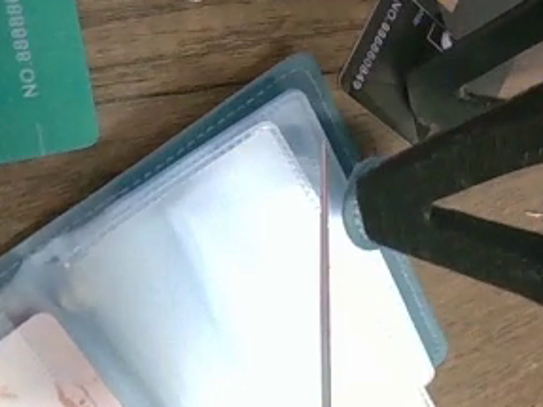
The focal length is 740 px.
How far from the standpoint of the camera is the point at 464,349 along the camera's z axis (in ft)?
0.773

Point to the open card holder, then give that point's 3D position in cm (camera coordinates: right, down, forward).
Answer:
(175, 163), at (-2.0, -0.8, 16.1)

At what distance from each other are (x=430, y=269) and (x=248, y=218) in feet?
0.256

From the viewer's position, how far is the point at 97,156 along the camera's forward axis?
162 mm

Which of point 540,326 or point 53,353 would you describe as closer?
point 53,353

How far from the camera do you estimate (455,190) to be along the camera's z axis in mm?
136

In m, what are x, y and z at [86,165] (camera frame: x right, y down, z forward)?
(-0.039, -0.008, 0.161)

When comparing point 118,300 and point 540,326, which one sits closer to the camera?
point 118,300

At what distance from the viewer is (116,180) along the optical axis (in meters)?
0.160

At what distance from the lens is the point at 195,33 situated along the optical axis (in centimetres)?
17.1

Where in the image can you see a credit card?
[326, 330]

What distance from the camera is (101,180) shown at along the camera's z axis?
16.3 cm

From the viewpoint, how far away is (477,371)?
0.790ft

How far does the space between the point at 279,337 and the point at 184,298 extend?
0.084 feet

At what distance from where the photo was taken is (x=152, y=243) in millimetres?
157

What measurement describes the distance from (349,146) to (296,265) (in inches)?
1.56

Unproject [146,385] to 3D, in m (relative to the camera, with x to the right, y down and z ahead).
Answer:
(-0.026, 0.039, 0.159)
